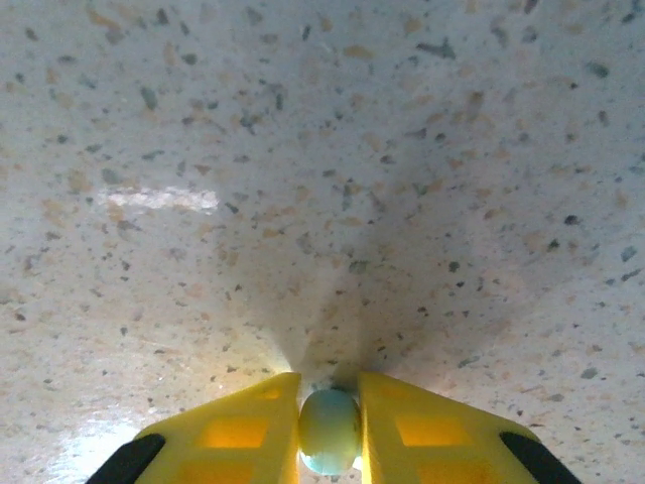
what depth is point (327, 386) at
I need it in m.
Roughly 0.095 metres from the viewpoint.
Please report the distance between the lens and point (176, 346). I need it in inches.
Around 3.5 inches.
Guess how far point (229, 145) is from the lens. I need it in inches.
Close to 2.4 inches.
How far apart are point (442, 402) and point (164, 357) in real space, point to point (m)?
About 0.061 metres.
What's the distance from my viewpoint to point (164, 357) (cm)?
About 9.0 centimetres from the camera.
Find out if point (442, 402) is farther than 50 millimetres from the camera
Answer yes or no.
yes
